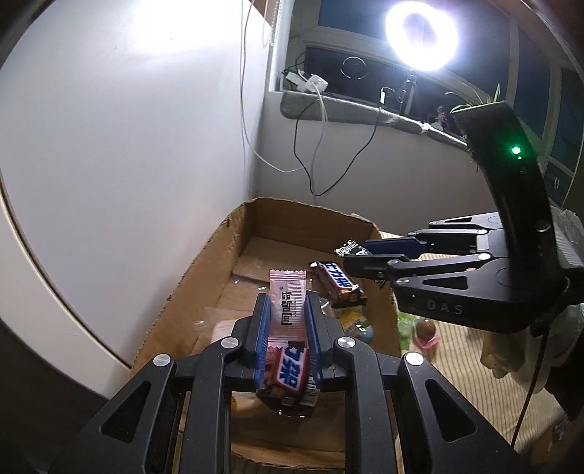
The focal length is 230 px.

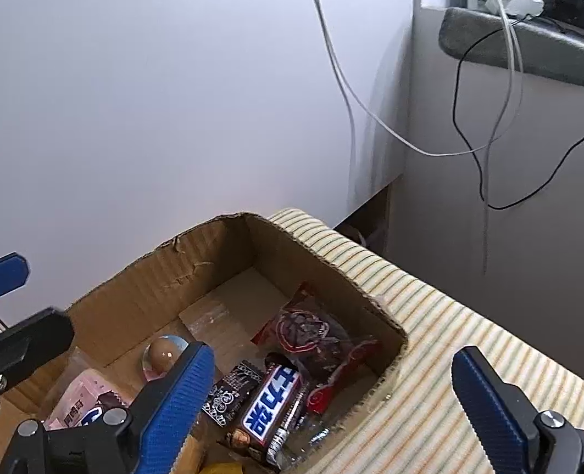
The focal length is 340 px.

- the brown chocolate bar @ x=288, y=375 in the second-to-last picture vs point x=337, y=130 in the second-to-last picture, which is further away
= point x=337, y=130 in the second-to-last picture
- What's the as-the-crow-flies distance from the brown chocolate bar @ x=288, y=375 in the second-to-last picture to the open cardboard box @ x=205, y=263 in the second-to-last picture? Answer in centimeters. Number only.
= 12.4
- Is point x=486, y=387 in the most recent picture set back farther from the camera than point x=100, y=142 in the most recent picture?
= nope
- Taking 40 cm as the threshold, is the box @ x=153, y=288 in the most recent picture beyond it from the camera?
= nope
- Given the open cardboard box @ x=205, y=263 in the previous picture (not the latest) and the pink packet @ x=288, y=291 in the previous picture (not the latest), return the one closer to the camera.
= pink packet
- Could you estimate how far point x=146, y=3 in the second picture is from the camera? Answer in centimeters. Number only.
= 19.1
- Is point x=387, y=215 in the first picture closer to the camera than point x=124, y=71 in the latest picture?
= nope
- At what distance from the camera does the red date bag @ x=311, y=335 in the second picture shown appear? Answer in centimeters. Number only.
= 18.6
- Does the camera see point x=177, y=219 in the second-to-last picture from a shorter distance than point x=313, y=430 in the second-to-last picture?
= nope
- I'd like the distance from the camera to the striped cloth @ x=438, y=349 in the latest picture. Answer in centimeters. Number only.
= 21.3
